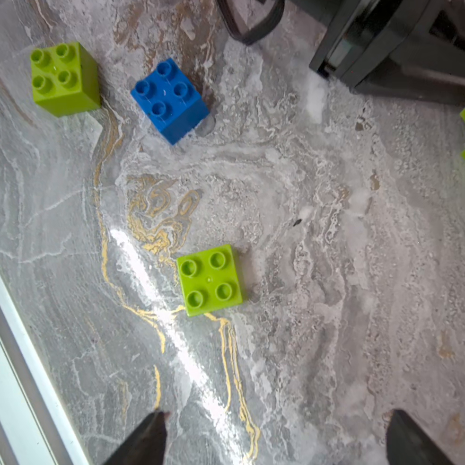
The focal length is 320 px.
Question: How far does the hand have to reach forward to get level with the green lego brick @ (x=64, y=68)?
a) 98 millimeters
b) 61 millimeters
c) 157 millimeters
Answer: c

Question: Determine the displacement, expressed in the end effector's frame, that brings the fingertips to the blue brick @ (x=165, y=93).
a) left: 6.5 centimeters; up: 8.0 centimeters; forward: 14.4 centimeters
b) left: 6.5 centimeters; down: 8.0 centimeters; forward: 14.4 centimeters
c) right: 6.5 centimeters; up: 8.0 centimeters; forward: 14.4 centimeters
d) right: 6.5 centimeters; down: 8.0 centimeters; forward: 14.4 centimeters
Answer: a

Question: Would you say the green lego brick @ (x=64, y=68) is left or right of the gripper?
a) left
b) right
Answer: a

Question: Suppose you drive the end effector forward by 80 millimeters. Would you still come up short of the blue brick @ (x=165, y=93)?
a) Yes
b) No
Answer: a

